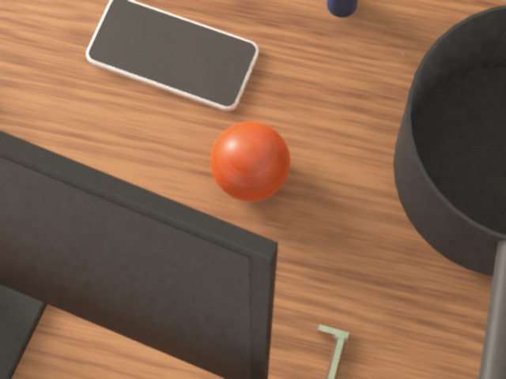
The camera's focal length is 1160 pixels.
Is the phone @ (173, 54) more distant from the camera than 2 m?
1. Yes
2. No
Answer: 2
What depth does the camera see the ball @ (250, 161) at?
1. 0.25 m
2. 0.93 m
3. 0.13 m
4. 0.49 m
Answer: 2
Please determine how far apart the ball @ (250, 161) and the point at (472, 88) are.
1. 0.48 m
2. 0.22 m
Answer: 2
What distance separates the point at (243, 48) from the camera?
1. 1.02 m
2. 1.60 m
Answer: 1
please estimate depth for the point at (410, 335)
1. 2.51 m
2. 0.59 m
3. 0.95 m
4. 1.54 m
Answer: 3
What's the 3D distance the phone @ (173, 54) to the point at (410, 335)?
1. 0.10 m
2. 0.58 m
3. 0.18 m
4. 0.32 m
Answer: 4
Can you tell how far the point at (262, 59) is from the camera?
1. 1.93 m
2. 0.55 m
3. 0.29 m
4. 1.03 m
Answer: 4
